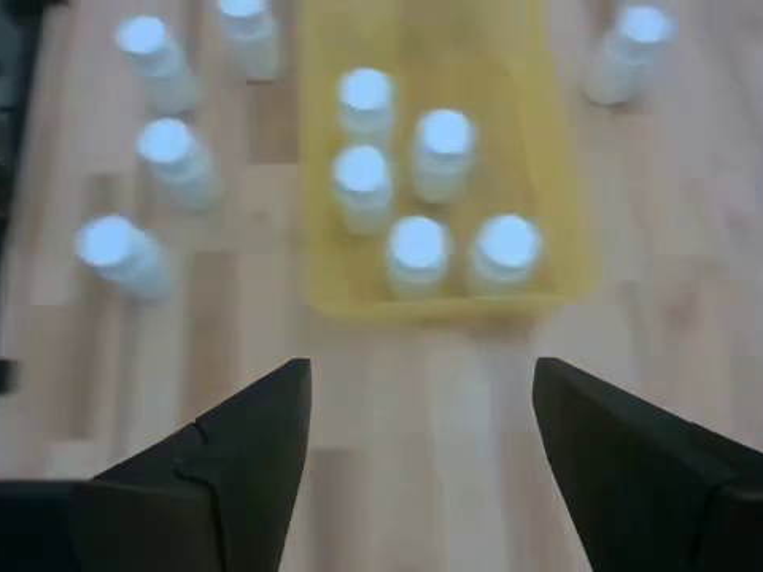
Q1. So that the arms' paths don't cross, which object should the left-hand arm in the image handle, the bottle located at (145, 40) or the round white cap located at (445, 134)?
A1. the bottle

Q2. Is this statement false or true: the round white cap located at (445, 134) is not to the right of the bottle located at (145, 40)?
A2. false

Q3. If the photo were read like a map with north at the top, which of the bottle located at (145, 40) or the round white cap located at (445, 134) would be further south?
A3. the round white cap

Q4. In a y-up frame laid over the photo, is the y component of the offset vector from the bottle located at (145, 40) toward the round white cap located at (445, 134) negative or positive?
A4. negative

